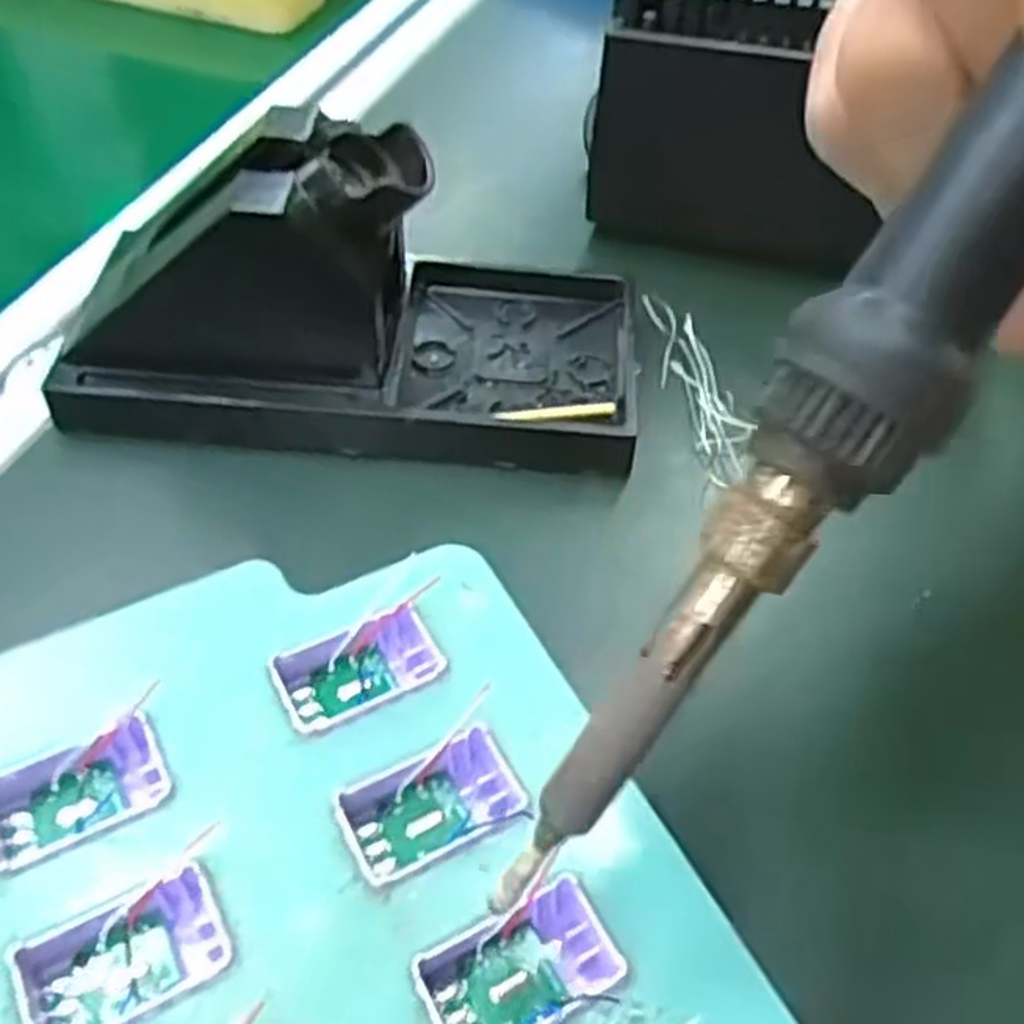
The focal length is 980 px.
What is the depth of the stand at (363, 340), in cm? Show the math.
Endpoints: (51, 369), (635, 413)
Real size ≈ 15.9 cm
Size in the image = √((635 − 51)² + (413 − 369)²) = 586 px
Depth = focal length × real size / size in the image = 980 × 15.9 / 586 = 26.6 cm
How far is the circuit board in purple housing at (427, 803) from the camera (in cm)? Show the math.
Endpoints: (349, 851), (513, 769)
Real size ≈ 3.4 cm
Size in the image = √((513 − 349)² + (851 − 769)²) = 183 px
Depth = focal length × real size / size in the image = 980 × 3.4 / 183 = 18.2 cm
